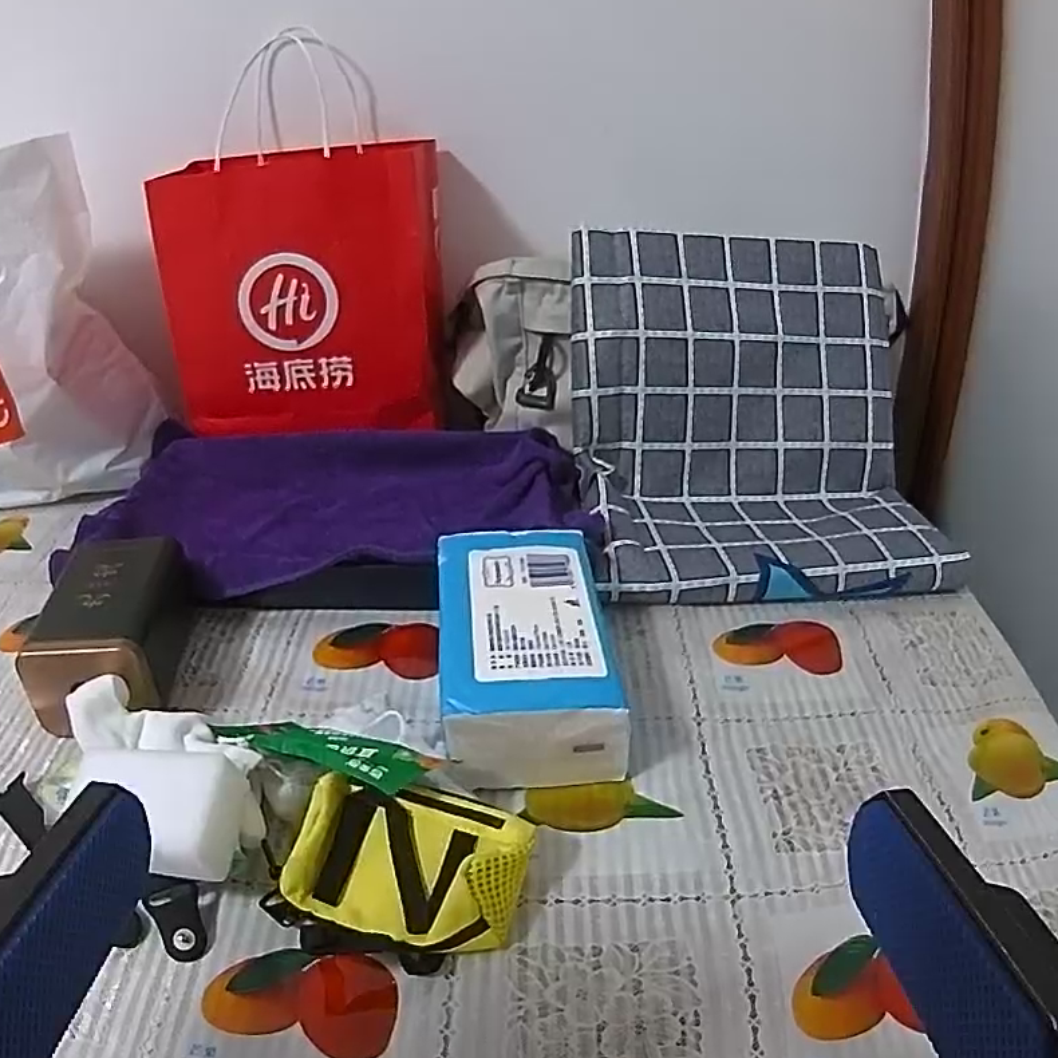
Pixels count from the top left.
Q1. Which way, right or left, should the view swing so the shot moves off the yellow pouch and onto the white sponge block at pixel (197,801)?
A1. Left.

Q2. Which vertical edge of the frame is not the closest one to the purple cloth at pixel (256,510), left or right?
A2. Right.

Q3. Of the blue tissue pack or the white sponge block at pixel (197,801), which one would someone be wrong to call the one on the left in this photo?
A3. The blue tissue pack.

